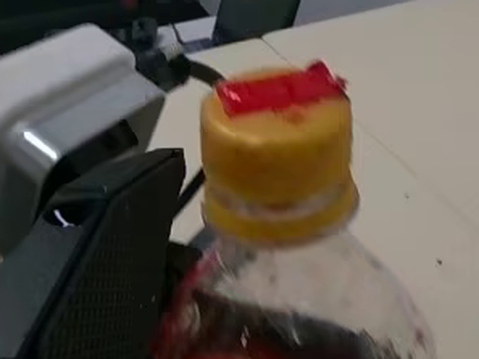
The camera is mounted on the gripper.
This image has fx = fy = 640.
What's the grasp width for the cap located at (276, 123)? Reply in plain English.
It measures about 1.0 inches.
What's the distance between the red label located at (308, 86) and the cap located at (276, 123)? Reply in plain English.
About 0.5 inches.
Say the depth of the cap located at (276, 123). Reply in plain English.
The camera is 4.3 inches from the cap located at (276, 123).
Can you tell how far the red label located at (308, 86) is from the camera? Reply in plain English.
4.7 inches or so.
